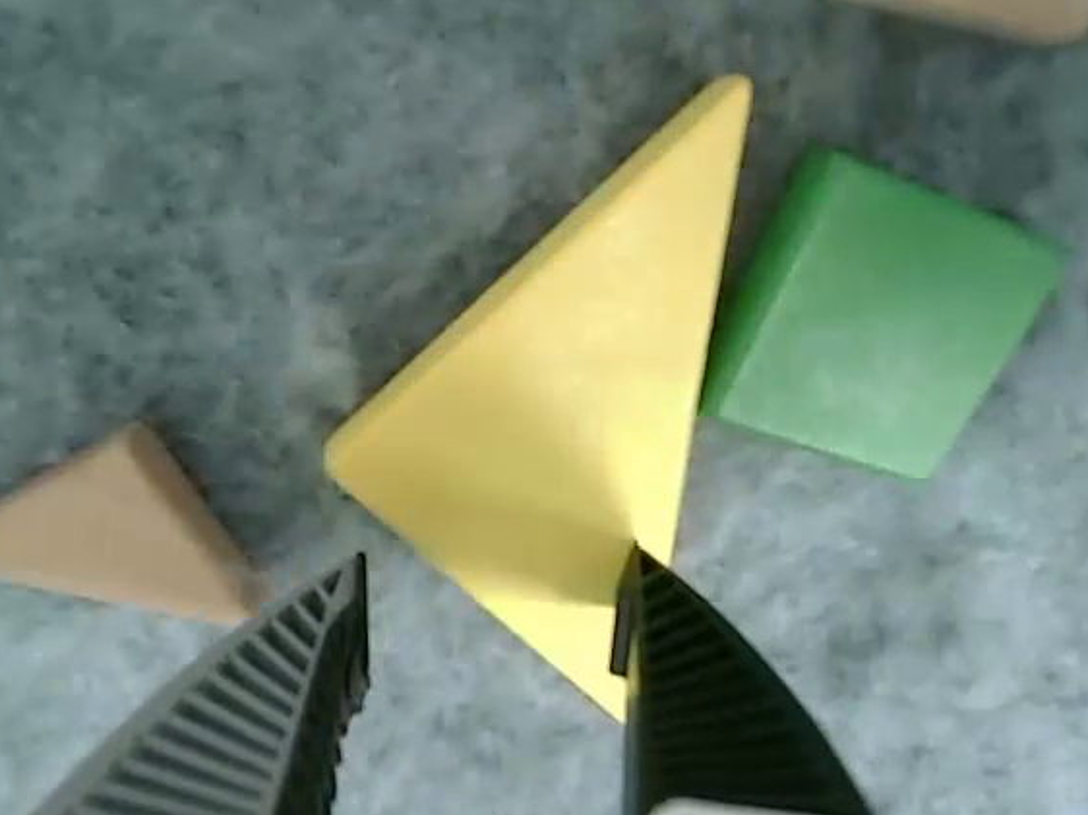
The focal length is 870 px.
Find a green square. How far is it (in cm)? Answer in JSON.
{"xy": [883, 302], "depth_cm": 12.1}
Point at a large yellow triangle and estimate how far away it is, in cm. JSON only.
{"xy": [525, 446], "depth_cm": 12.5}
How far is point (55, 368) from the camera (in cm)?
12.5
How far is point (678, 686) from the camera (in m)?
0.101
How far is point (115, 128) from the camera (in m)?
0.114
